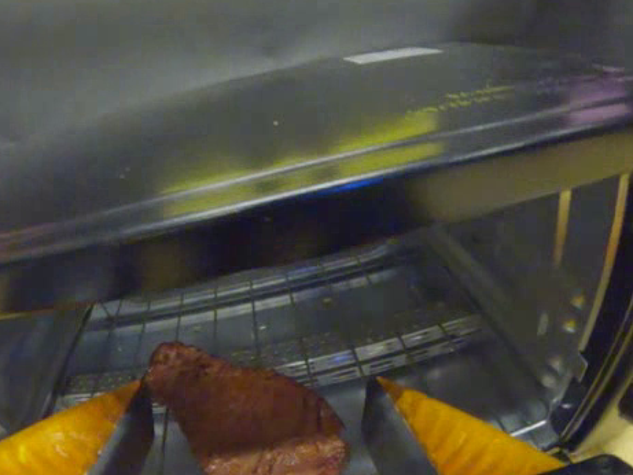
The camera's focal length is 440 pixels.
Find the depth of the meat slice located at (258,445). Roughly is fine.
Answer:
149 mm.
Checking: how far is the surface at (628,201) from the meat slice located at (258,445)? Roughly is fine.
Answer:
162 mm.
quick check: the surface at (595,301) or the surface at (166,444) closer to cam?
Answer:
The surface at (595,301).
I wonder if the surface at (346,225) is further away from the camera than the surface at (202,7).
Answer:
No.
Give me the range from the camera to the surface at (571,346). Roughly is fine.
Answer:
157 mm.
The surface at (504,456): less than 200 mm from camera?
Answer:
Yes.
